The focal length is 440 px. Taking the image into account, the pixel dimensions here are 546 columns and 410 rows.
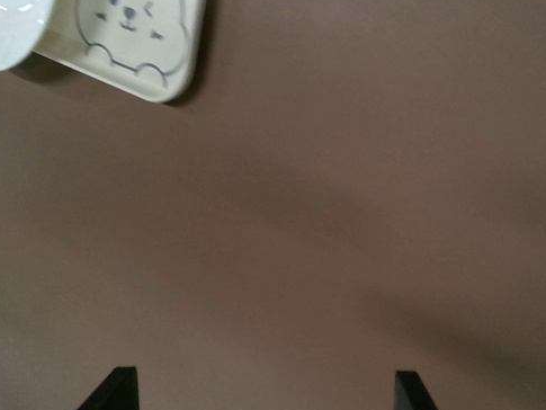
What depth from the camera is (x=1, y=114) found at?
1.460 ft

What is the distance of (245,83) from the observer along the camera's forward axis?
11.66 inches

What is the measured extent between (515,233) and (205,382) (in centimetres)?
29.0

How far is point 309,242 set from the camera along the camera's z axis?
30.1 cm

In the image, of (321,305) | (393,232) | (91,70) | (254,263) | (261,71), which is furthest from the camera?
(91,70)

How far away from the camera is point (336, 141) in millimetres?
273

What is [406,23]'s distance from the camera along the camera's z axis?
0.236 m

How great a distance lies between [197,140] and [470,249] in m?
0.203

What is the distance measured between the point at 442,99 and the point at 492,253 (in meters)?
0.092

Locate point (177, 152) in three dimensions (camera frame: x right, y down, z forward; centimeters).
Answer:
(-7.3, -4.0, 34.2)

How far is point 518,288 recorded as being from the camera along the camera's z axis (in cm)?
23.8

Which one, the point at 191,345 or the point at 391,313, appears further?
the point at 191,345

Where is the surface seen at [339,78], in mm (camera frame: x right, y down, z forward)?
(40, -76, 263)

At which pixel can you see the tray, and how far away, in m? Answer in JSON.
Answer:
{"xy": [140, 28], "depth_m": 0.328}

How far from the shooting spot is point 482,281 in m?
0.247

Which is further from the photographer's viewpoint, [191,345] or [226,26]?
[191,345]

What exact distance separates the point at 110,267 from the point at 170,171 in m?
0.131

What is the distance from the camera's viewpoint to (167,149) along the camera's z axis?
0.346m
